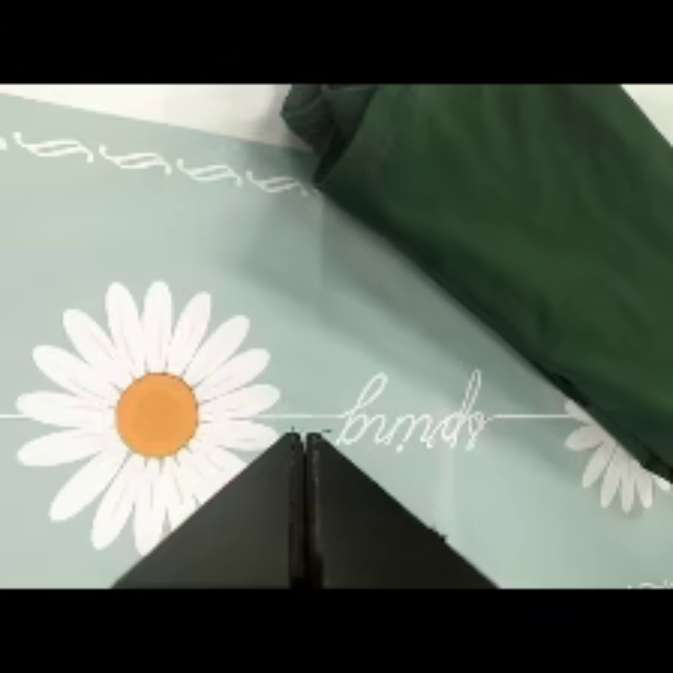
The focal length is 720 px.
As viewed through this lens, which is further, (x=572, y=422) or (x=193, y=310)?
(x=572, y=422)

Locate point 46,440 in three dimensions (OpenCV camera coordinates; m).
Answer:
(-0.112, 0.039, 0.303)

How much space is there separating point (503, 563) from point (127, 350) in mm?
248

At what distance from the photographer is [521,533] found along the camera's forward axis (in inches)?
16.71

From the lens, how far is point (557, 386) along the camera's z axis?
0.438m

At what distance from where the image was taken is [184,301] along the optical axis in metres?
0.332

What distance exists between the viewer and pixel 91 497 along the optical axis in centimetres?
31.1

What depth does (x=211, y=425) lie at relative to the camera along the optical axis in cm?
33.7

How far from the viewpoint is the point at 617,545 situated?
0.464 m

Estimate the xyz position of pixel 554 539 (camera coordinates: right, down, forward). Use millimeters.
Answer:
(146, 116, 437)

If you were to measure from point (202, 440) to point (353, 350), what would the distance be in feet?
0.299

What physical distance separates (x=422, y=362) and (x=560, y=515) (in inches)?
5.50

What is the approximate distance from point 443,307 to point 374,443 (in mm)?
85

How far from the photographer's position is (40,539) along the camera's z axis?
0.302 metres

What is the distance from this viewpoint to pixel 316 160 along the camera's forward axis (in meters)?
0.364

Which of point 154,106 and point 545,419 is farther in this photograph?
point 545,419

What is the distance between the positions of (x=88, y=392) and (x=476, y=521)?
8.94 inches

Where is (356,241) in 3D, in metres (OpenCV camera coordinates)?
(0.022, -0.055, 0.374)

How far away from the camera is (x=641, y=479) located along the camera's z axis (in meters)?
0.477

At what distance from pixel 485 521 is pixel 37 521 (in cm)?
24.2
